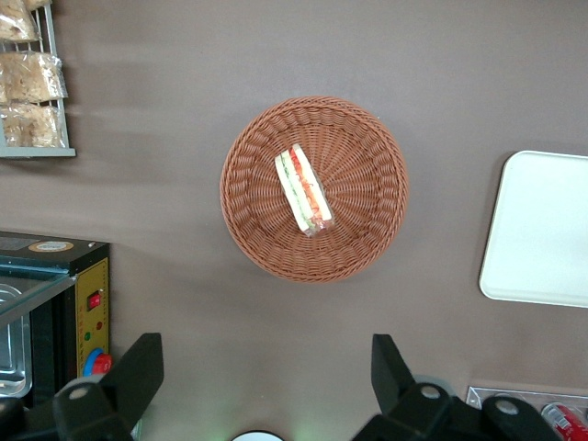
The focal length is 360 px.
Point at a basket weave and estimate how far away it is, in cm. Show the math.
Location: (354, 155)
Opposite edges: (220, 189), (407, 189)
Size in the image = 407 - 220 = 187 px
Physical size ~ 29.0 cm
Distance from the camera = focal length * physical size / size in the image = 360 * 29.0 / 187 = 55.8 cm
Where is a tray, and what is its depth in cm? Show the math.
Location: (536, 259)
Opposite edges: (532, 301), (546, 152)
Size in the image = sqrt((546 - 532)**2 + (301 - 152)**2) = 150 px
Physical size ~ 26.6 cm
Distance from the camera = focal length * physical size / size in the image = 360 * 26.6 / 150 = 63.8 cm
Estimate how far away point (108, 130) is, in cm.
59.4
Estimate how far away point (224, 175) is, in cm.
55.3
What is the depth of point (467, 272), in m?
0.641
